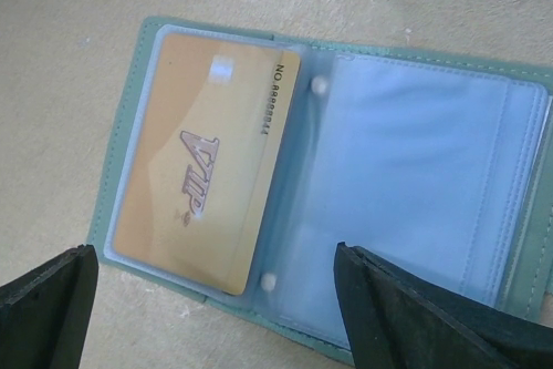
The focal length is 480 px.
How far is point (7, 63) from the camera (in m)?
0.24
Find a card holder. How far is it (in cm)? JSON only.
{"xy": [426, 163], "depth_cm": 14.8}
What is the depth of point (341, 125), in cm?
15.9
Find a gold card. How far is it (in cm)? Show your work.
Position in the image: (191, 207)
Opposite edges: (176, 273), (233, 42)
Size in the image = sqrt((233 - 176)^2 + (273 - 42)^2) = 238 px
True size ≈ 8.6 cm
Depth = focal length * true size / size in the image = 480 * 8.6 / 238 = 17.3 cm
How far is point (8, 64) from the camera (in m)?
0.24
